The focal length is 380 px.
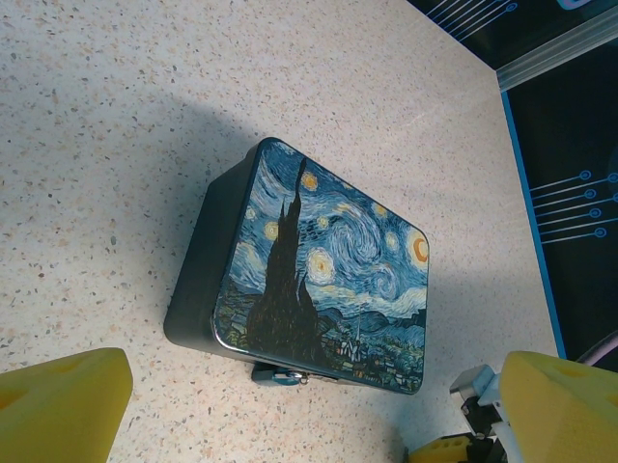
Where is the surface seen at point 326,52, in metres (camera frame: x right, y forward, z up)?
(0.020, 0.412, 0.197)

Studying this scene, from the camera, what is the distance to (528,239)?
679 mm

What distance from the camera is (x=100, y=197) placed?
23.0 cm

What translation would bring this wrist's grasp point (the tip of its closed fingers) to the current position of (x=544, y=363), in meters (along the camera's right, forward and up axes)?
(0.049, -0.014, 0.006)

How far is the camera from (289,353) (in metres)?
0.20

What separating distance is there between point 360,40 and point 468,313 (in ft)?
1.22

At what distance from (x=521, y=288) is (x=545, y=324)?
0.10 metres

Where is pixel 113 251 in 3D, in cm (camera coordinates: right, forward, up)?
(-11.9, 22.8, -1.2)

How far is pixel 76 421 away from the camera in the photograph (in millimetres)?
74

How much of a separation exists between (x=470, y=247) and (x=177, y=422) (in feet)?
1.44

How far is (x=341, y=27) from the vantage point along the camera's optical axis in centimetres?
44.2

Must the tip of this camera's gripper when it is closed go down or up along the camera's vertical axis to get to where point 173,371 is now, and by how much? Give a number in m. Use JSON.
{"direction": "down", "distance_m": 0.054}

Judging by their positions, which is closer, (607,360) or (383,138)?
(383,138)

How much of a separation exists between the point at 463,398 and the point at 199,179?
0.837 ft

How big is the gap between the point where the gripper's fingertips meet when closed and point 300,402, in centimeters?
22.0

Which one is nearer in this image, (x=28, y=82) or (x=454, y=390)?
(x=28, y=82)

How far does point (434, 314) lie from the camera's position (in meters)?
0.43

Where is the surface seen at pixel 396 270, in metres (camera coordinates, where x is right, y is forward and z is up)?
(0.065, 0.280, -0.030)

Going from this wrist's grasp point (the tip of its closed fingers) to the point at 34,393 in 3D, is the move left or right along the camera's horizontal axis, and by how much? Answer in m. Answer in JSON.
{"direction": "left", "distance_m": 0.051}

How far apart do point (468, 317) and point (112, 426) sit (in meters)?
0.47

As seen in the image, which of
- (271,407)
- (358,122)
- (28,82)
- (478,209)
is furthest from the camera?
(478,209)

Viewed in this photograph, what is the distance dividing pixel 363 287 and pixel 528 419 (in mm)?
171

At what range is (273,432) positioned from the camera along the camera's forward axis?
269mm

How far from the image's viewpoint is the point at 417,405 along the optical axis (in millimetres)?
378

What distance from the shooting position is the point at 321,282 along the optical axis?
0.23m

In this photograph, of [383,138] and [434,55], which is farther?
[434,55]

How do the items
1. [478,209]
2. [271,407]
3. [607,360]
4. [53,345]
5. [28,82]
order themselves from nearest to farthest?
[53,345] → [28,82] → [271,407] → [478,209] → [607,360]
